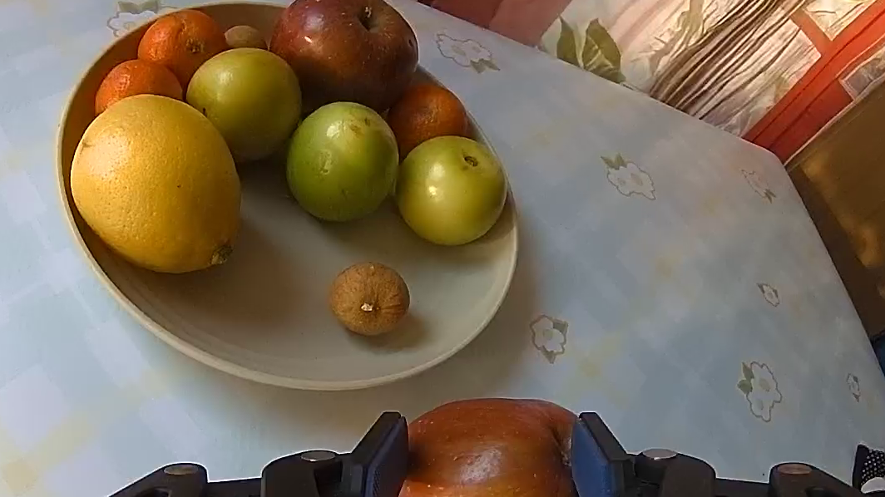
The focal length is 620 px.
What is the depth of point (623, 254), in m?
0.349
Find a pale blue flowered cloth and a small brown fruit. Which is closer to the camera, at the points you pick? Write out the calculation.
Pale blue flowered cloth: at (677, 298), depth ~ 35.5 cm
Small brown fruit: at (368, 298), depth ~ 21.2 cm
Depths: 21.2 < 35.5
Closer to the camera: small brown fruit
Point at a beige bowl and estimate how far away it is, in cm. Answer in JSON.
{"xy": [252, 317], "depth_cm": 20.7}
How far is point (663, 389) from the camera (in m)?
0.306
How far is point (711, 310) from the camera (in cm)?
36.8
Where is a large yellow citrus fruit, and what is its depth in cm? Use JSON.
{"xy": [155, 185], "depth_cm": 16.2}
